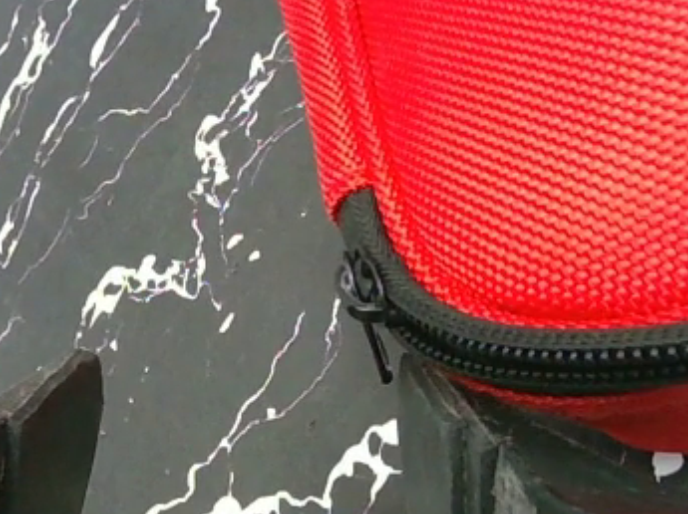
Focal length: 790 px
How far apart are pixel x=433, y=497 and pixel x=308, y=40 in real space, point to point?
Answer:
8.3 cm.
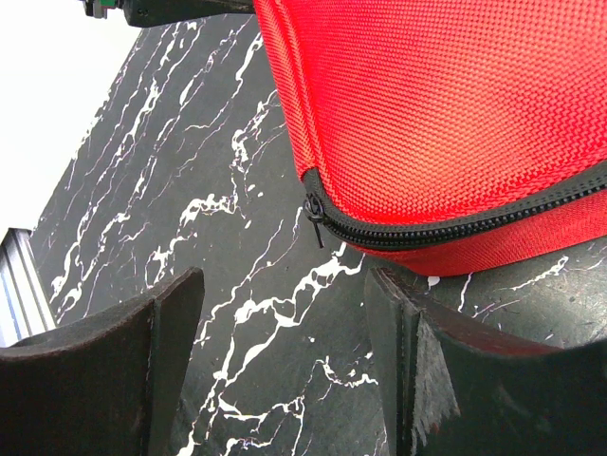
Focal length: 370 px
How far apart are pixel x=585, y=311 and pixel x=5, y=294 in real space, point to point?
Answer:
62.0 cm.
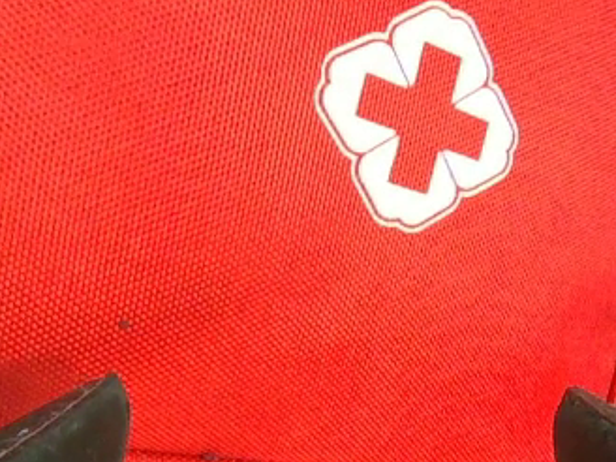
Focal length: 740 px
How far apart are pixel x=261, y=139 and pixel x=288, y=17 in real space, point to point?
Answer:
3.0 cm.
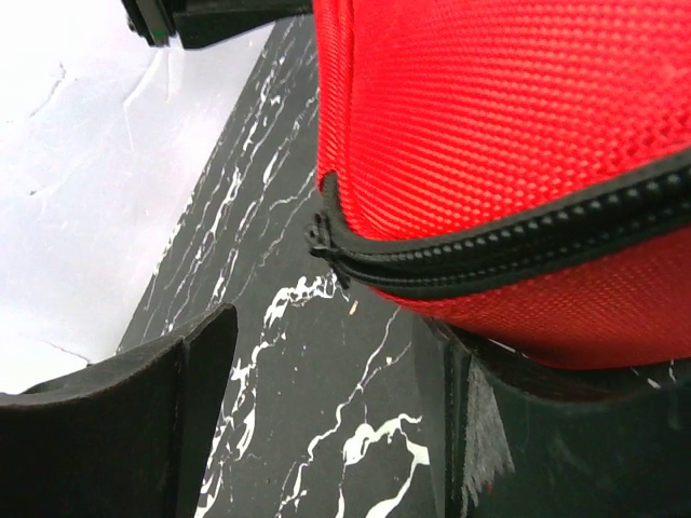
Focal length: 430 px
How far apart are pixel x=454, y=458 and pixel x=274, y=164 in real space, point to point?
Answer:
27.6 cm.
